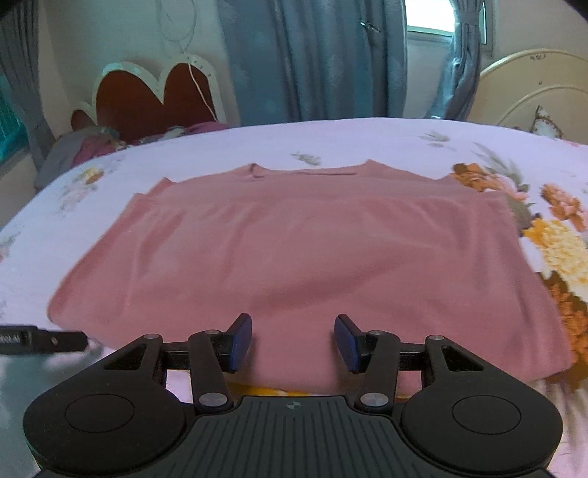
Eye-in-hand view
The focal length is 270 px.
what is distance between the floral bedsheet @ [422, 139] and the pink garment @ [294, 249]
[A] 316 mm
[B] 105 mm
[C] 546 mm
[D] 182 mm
A

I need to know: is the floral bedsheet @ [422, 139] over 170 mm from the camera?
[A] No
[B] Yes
B

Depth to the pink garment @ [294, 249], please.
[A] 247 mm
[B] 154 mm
A

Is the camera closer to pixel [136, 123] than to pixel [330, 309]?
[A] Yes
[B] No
B

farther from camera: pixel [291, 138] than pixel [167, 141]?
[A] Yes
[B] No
B

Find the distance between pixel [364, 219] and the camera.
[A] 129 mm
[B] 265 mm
B

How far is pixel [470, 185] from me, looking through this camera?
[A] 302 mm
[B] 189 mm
A

